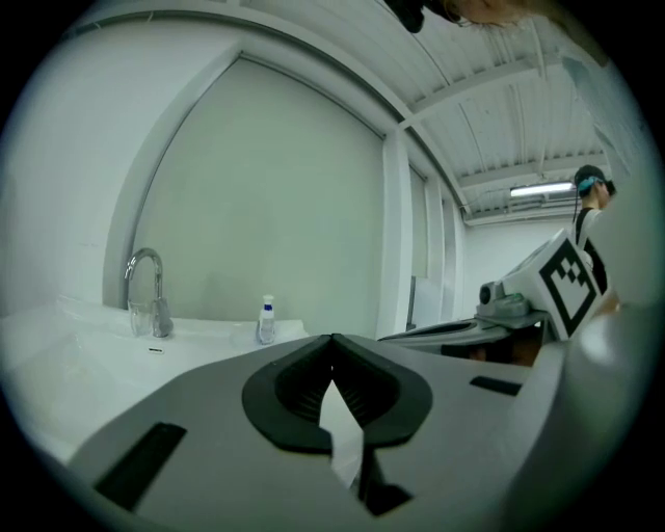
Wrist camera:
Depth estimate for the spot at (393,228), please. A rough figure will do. 1.2 m.
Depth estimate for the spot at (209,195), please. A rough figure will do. 0.6 m.
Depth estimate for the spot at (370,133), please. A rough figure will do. 1.3 m.
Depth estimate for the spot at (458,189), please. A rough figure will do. 2.2 m.
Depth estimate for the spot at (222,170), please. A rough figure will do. 0.6 m.
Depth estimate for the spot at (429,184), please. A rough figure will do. 2.0 m.
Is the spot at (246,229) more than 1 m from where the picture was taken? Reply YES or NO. NO.
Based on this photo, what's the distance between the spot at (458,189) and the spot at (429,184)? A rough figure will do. 0.9 m.
